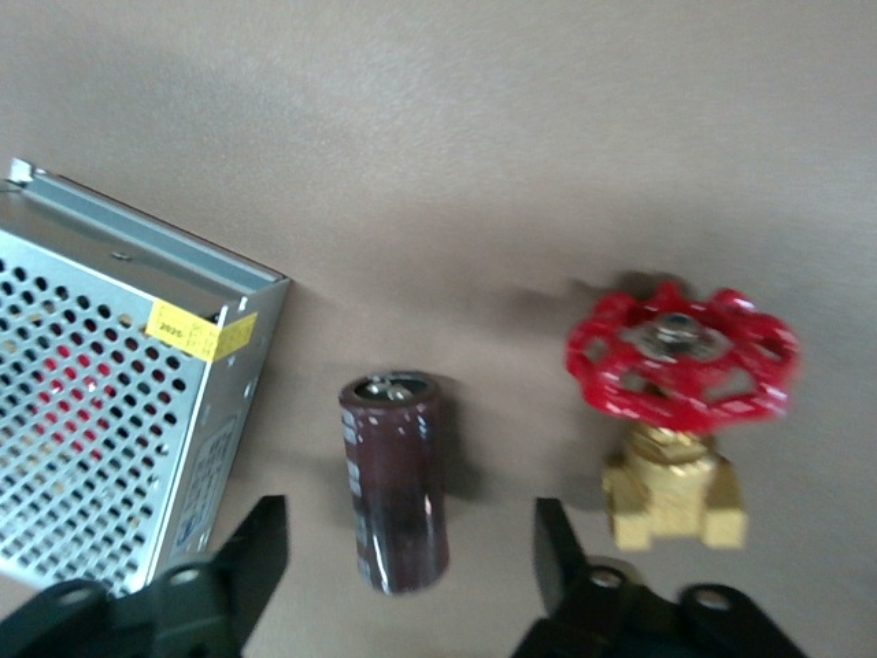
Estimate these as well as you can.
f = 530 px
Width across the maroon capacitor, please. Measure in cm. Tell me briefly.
For the maroon capacitor, the width is 2.9 centimetres.
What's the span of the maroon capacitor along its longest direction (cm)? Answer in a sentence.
In real life, the maroon capacitor is about 6.7 centimetres long.
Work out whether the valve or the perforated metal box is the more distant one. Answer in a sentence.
Ranking the valve and the perforated metal box by depth, the farther comes out as the perforated metal box.
